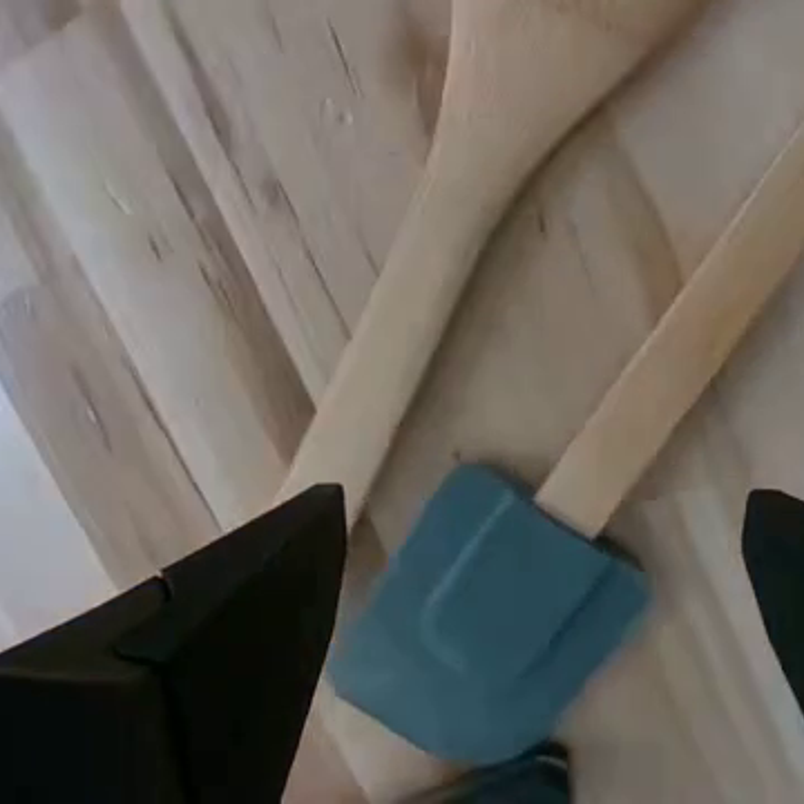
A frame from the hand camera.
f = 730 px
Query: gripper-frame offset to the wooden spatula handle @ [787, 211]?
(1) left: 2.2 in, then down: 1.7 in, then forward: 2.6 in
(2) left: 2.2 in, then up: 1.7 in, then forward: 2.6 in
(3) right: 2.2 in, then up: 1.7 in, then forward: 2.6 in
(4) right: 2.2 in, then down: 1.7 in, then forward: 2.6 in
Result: (3)
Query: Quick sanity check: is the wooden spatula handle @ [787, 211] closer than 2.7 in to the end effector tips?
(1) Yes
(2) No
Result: (2)
